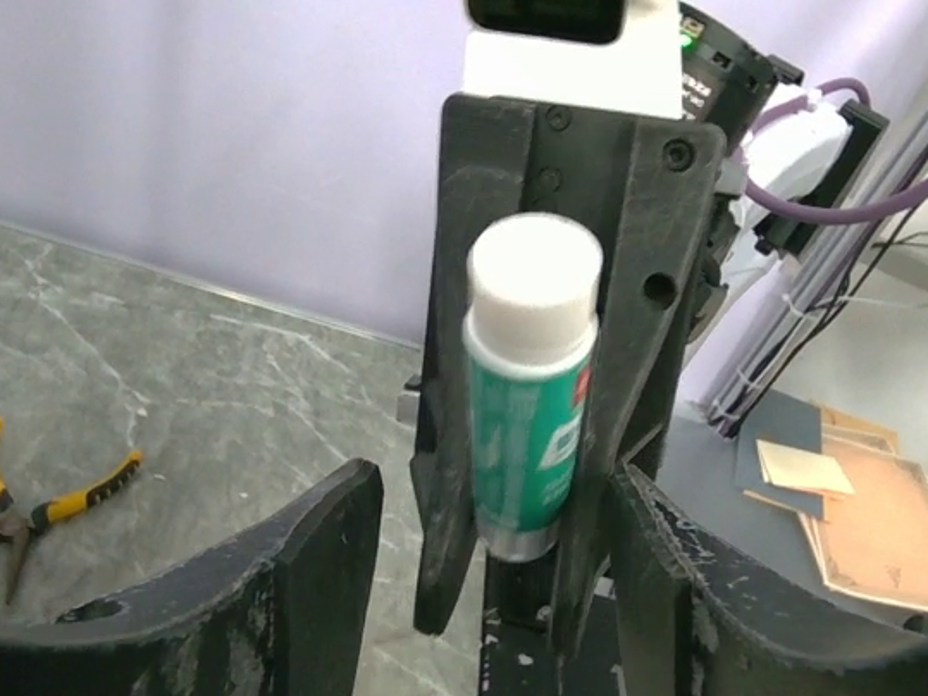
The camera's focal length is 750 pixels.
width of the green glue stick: 1.9 cm
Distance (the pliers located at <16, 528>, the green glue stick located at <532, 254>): 55.8 cm
